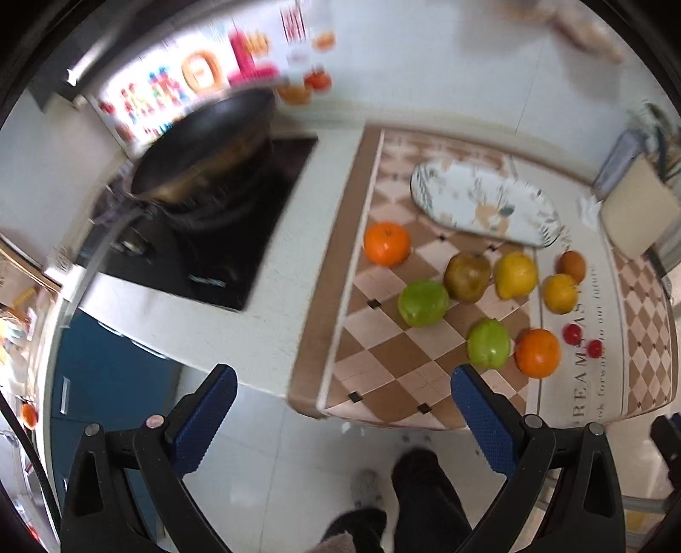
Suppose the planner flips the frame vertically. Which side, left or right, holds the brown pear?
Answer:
right
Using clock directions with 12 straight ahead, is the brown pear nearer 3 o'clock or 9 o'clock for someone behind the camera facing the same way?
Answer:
3 o'clock
